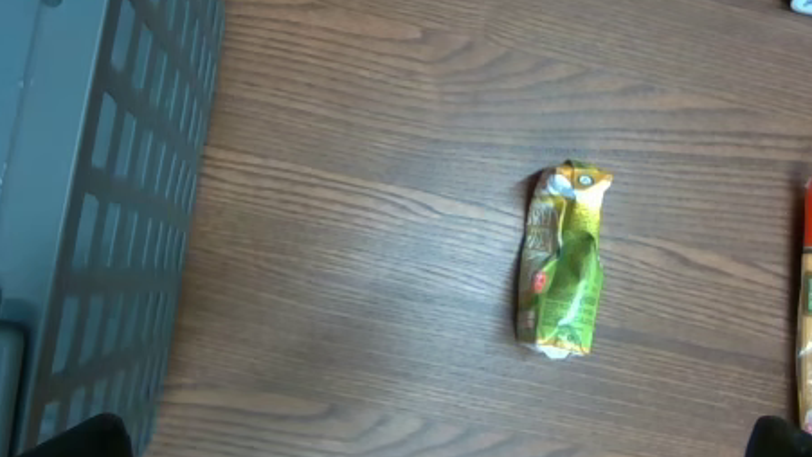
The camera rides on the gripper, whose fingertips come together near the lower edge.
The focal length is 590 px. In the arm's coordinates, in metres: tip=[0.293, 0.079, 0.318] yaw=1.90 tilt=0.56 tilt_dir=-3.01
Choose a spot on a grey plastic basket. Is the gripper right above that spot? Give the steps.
Grey plastic basket: at (36, 53)
Where the gripper would land: (370, 330)
Gap right in the image: about -0.111 m
Gap up in the image: about 0.097 m
Image right, in the arm's axes = (cos(yaw), sin(yaw)) = (cos(1.90), sin(1.90)) = (-0.323, 0.946)
Image up, in the arm's axes = (-sin(yaw), cos(yaw)) = (-0.946, -0.323)
Move = gap right * image right + gap up * image up = -0.111 * (-0.323, 0.946) + 0.097 * (-0.946, -0.323) = (-0.056, -0.136) m
Goal = tip + move = (0.293, 0.079) + (-0.056, -0.136) = (0.237, -0.057) m
Length of the move = sqrt((-0.056)^2 + (-0.136)^2) = 0.147 m
Lined up (within 0.02 m)? 0.147 >= 0.02, so no
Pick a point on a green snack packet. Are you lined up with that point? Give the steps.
Green snack packet: at (560, 268)
Where the gripper would land: (370, 330)
Gap right in the image: about 0.125 m
Gap up in the image: about 0.044 m
Image right, in the arm's axes = (cos(yaw), sin(yaw)) = (cos(1.90), sin(1.90)) = (-0.323, 0.946)
Image up, in the arm's axes = (-sin(yaw), cos(yaw)) = (-0.946, -0.323)
Move = gap right * image right + gap up * image up = 0.125 * (-0.323, 0.946) + 0.044 * (-0.946, -0.323) = (-0.082, 0.104) m
Goal = tip + move = (0.293, 0.079) + (-0.082, 0.104) = (0.211, 0.183) m
Length of the move = sqrt((-0.082)^2 + 0.104^2) = 0.132 m
Lined up (within 0.02 m)? 0.132 >= 0.02, so no
